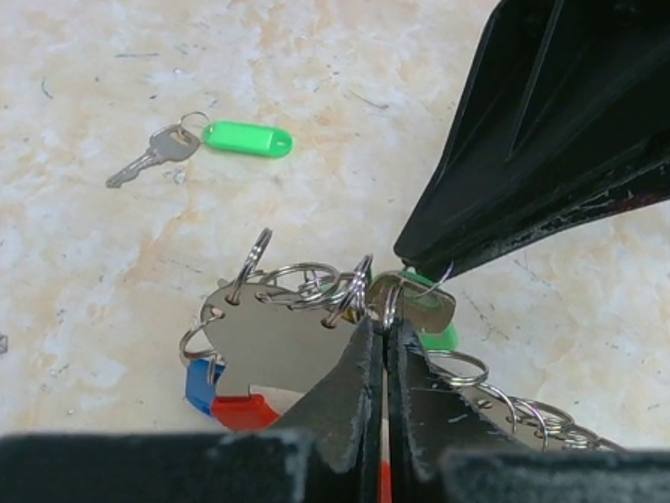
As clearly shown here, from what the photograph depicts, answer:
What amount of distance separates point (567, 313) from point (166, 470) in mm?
275

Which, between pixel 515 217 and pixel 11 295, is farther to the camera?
pixel 11 295

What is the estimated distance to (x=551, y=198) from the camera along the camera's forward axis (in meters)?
0.133

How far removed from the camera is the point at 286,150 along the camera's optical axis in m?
0.326

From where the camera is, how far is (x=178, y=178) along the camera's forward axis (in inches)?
12.27

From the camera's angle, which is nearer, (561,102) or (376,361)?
(376,361)

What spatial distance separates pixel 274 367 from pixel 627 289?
0.671 ft

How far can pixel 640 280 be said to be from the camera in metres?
0.293

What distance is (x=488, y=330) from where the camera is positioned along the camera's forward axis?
0.890 ft

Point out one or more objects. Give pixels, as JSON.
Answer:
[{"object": "keyring", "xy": [280, 342]}]

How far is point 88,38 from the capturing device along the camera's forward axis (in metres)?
0.370

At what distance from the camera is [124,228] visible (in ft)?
0.958

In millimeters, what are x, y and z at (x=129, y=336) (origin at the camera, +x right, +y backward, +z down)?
(-88, -260, 37)

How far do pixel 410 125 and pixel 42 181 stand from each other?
0.200 m

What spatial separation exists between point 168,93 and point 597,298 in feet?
0.864

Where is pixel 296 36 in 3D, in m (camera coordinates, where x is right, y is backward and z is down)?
(-0.024, -0.386, -0.140)

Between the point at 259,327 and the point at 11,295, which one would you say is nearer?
the point at 259,327

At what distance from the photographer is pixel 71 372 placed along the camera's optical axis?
249 mm
